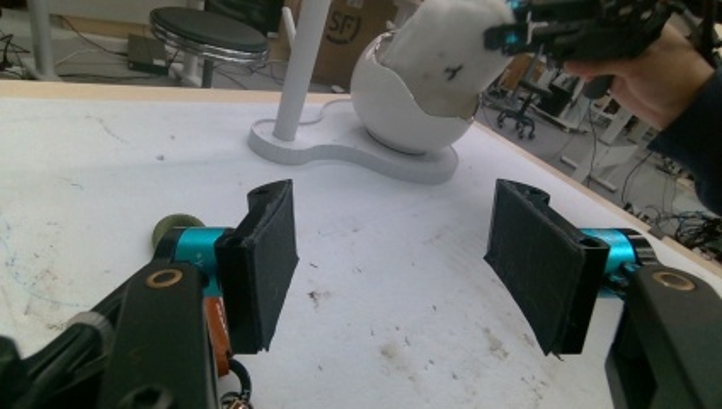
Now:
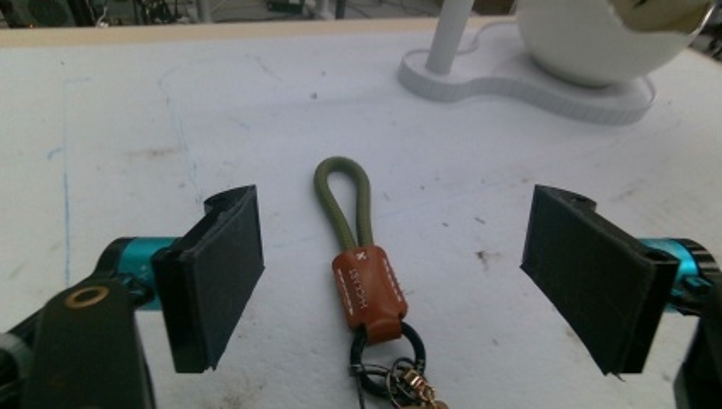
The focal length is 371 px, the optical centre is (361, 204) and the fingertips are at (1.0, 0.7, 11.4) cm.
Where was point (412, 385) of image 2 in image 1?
out of view
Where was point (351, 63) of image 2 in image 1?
[202, 129]
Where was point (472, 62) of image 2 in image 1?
[316, 131]
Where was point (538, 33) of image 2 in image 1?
[369, 110]
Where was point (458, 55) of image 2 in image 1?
[303, 125]
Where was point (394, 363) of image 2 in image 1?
[221, 399]
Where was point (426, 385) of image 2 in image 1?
out of view
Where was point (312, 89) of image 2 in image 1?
[159, 151]
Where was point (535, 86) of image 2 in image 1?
[367, 152]
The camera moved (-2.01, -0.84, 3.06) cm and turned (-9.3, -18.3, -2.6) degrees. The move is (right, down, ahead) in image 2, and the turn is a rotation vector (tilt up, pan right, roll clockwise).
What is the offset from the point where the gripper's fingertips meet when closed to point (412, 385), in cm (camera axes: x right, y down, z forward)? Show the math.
In image 1: out of view, so can't triangulate
Depth by eye ≈ 12.7 cm
Right of the camera = (x - centre x) × depth / focal length = (412 - 361) × 12.7 / 371 = 1.7 cm
Down from the camera = (y - centre y) × depth / focal length = (385 - 204) × 12.7 / 371 = 6.2 cm
From the fingertips = (right, down, depth) - fingertips = (1.7, 6.2, 12.7) - (1.0, 0.7, 11.4) = (0.7, 5.5, 1.3) cm
Between the fingers? no
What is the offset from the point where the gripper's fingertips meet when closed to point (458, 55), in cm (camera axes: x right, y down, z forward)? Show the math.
In image 1: (303, 125)
Lens distortion: small
Corrected for the turn = (303, 125) rotated by (9.3, 18.3, 2.6) degrees = (428, 58)
Disparity in x = 428 - 458 = -30 px
Pixels from centre = 428 - 361 = 67 px
Depth = (focal length × move right - pixels from centre × move ahead) / disparity = (371 × (-2.01) - 67 × 3.06) / (-30) = (-745.71 - 205.02) / (-30) = -950.73 / (-30) = 31.7 cm
Right of the camera = (x - centre x) × depth / focal length = (458 - 361) × 31.7 / 371 = 8.3 cm
Down from the camera = (y - centre y) × depth / focal length = (55 - 204) × 31.7 / 371 = -12.7 cm
From the fingertips = (right, down, depth) - fingertips = (8.3, -12.7, 31.7) - (1.0, 0.7, 11.4) = (7.3, -13.4, 20.3) cm
Between the fingers? no
